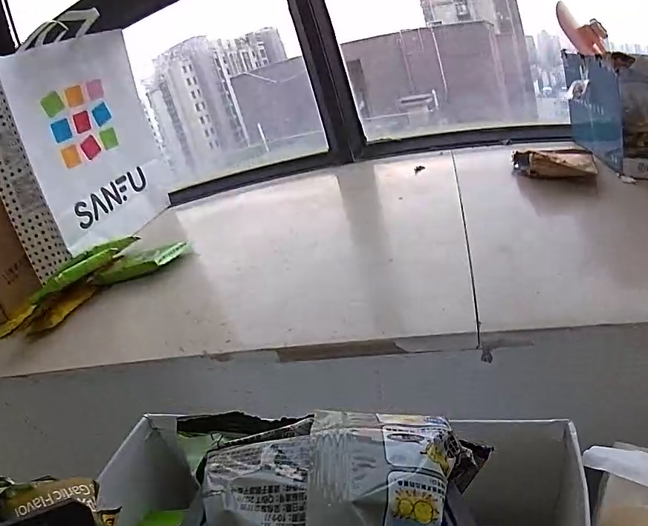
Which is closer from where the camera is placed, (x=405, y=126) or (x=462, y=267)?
(x=462, y=267)

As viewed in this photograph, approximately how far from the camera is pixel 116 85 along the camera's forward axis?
29.81 inches

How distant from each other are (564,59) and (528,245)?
1.447ft

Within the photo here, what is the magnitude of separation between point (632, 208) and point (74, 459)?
2.280ft

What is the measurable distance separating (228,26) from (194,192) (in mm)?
343

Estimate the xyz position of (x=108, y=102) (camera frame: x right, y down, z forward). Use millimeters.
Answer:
(-386, -318, 743)

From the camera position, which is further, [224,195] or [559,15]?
[224,195]

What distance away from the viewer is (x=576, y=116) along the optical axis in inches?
24.46

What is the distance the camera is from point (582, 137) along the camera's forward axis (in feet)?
2.010

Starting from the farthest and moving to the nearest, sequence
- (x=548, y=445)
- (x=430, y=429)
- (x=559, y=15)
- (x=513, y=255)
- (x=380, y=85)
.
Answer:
(x=380, y=85) > (x=559, y=15) > (x=513, y=255) > (x=548, y=445) > (x=430, y=429)

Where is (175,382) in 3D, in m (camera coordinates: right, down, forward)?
(-0.123, 0.095, 0.354)

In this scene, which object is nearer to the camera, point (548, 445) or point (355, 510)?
point (355, 510)

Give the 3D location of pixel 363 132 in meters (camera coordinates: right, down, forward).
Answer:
(0.069, -0.240, 0.809)

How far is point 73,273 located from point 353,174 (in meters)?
0.431

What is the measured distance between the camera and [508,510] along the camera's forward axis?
23.0cm

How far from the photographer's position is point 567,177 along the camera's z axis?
19.90 inches

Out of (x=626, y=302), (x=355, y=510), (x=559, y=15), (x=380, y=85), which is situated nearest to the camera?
(x=355, y=510)

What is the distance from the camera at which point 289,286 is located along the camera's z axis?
0.406m

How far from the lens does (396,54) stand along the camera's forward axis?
2.418ft

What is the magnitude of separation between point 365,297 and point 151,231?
52.5 centimetres

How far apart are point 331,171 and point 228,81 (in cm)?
28.6

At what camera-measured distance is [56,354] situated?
42.8cm

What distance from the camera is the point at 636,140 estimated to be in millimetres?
446
